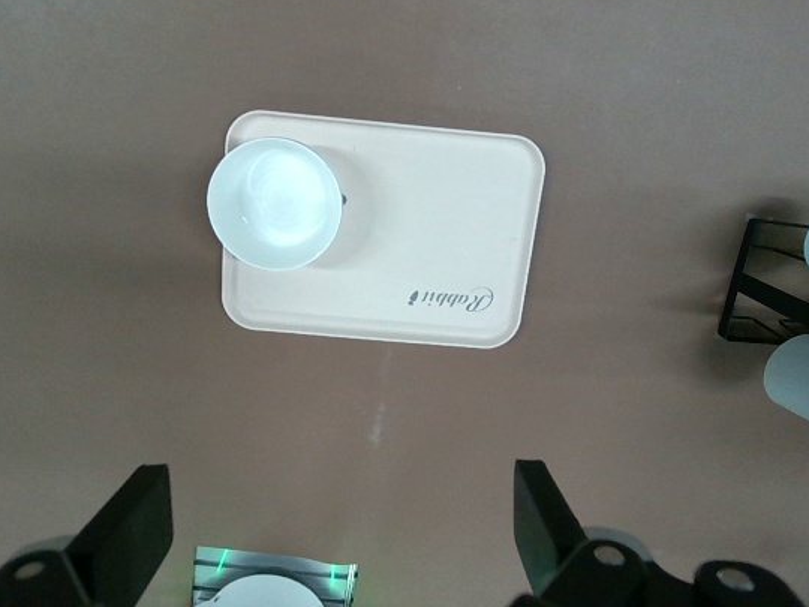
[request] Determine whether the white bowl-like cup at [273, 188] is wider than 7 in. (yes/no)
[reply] No.
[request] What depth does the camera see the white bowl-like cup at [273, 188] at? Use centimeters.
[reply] The depth is 55.1 cm.
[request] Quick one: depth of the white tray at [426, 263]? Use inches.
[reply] It's about 23.2 in away.
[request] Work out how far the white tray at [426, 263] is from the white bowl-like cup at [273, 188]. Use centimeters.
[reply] Roughly 16.9 cm in a straight line.
